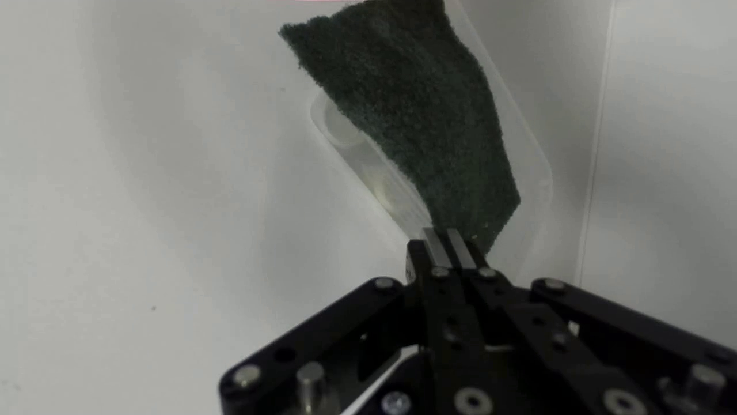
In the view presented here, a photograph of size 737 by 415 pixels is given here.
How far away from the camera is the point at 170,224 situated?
0.190 metres

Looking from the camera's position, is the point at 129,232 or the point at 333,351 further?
the point at 129,232

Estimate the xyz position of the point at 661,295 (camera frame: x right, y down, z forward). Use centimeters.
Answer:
(28.3, 8.4, 41.0)

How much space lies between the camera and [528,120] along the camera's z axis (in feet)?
1.362

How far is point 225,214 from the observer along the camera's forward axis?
20.6 cm

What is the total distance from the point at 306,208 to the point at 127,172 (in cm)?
8.8

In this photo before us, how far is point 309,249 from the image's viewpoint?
234mm

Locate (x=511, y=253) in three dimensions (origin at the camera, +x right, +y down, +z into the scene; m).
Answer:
(0.125, 0.040, 0.375)

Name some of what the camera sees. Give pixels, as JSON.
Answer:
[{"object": "clear tub", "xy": [530, 178]}]

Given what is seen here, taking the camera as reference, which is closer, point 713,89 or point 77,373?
point 77,373

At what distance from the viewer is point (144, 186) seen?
0.605ft

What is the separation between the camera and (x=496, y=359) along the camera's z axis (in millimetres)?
94

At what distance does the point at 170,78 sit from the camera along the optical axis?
0.640 feet

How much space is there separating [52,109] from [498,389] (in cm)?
18.8

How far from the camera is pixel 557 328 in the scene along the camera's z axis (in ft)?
0.321

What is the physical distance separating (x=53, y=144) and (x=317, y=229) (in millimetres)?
125

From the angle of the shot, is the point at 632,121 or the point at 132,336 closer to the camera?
the point at 132,336

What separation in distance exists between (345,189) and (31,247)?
149 millimetres
